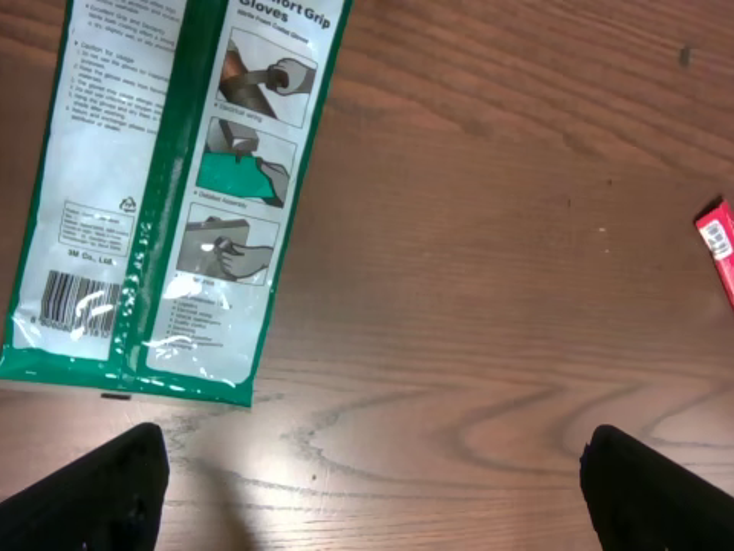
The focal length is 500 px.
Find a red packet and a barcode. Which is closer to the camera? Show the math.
Red packet: pixel (714, 224), depth ≈ 40.7 cm
Barcode: pixel (80, 299), depth ≈ 26.6 cm
Compare the depths: 26.6 < 40.7
Answer: barcode
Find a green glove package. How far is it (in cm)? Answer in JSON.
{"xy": [191, 81], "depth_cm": 26.1}
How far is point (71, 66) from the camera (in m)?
0.25
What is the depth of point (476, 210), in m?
0.34
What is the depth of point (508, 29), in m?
0.32
